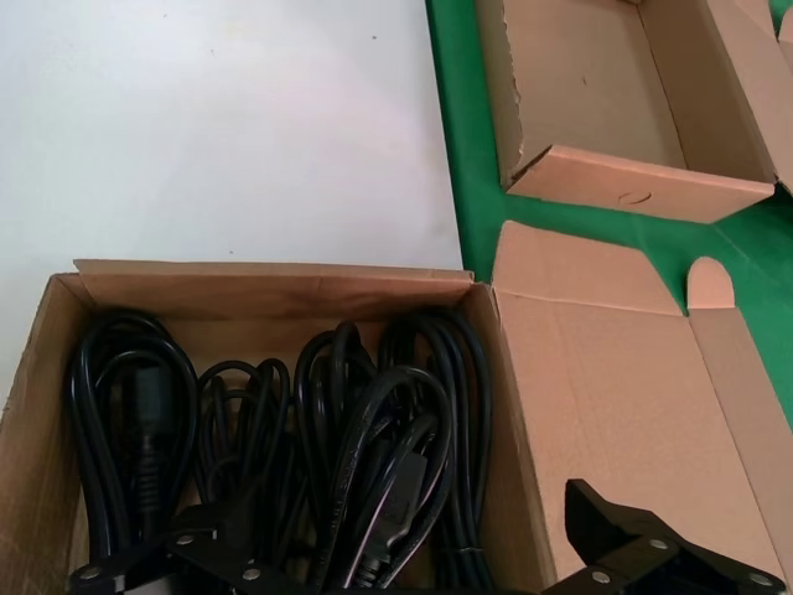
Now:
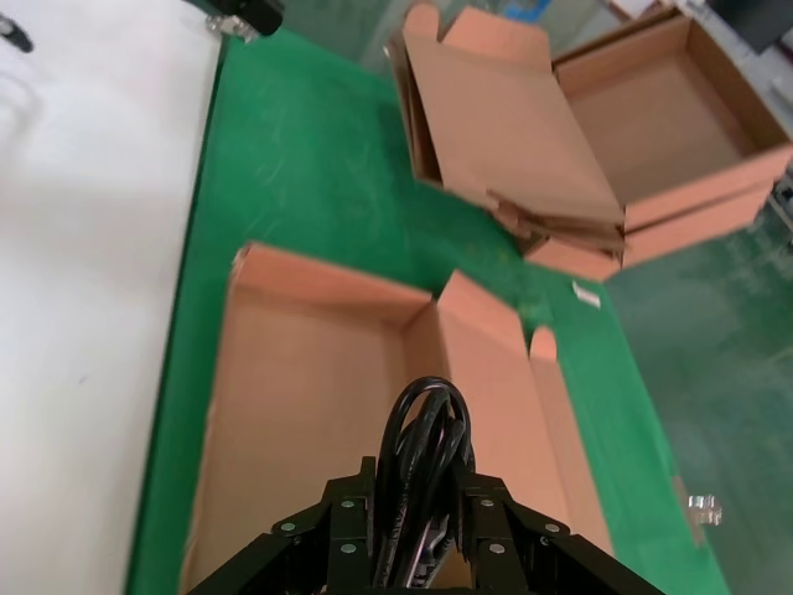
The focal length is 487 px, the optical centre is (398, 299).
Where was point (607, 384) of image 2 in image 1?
out of view
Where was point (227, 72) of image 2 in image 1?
out of view
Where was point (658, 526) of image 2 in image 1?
out of view
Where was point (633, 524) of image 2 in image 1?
out of view
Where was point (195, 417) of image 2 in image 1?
[473, 62]
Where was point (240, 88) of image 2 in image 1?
out of view
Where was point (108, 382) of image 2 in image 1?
[396, 39]
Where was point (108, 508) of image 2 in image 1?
[424, 123]
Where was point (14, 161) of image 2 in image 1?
out of view
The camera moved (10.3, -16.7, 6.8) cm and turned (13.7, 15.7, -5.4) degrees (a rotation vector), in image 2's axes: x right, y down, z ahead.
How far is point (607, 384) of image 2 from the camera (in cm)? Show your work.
Match in image 1: out of view, so can't triangulate
Estimated depth ≈ 61.4 cm
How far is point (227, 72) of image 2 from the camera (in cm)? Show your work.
Match in image 1: out of view, so can't triangulate
Estimated depth ≈ 55.1 cm
